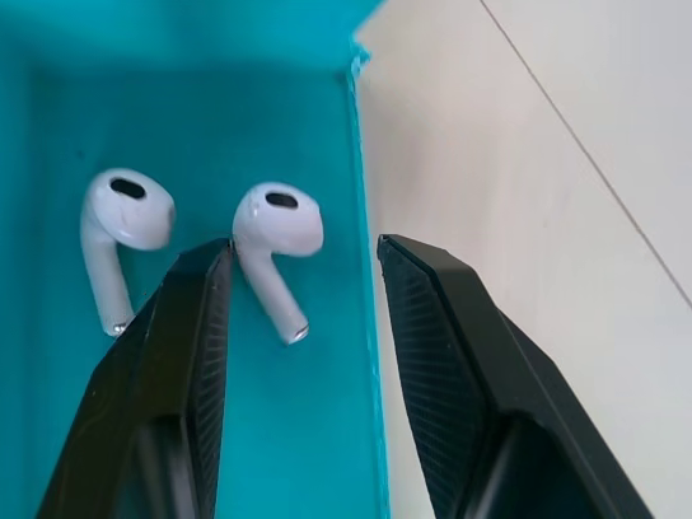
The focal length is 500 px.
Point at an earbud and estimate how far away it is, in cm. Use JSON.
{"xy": [279, 219], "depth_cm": 12.5}
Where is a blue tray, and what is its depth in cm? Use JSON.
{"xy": [52, 47], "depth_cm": 13.1}
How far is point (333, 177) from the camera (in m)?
0.15
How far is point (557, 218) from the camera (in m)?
0.17
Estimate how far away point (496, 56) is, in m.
0.18
